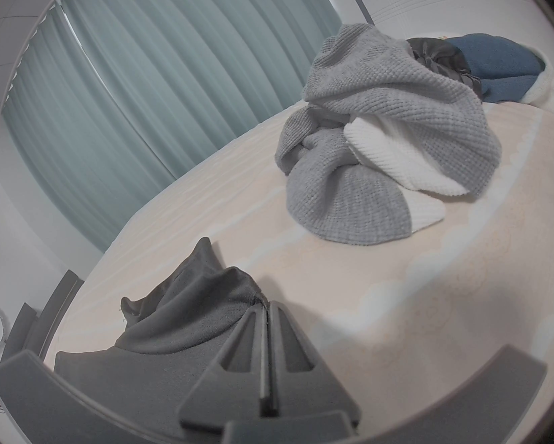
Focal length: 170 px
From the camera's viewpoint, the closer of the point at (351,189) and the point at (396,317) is the point at (396,317).
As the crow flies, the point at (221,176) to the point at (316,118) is 0.285 metres.
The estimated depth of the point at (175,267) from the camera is 0.191 metres.
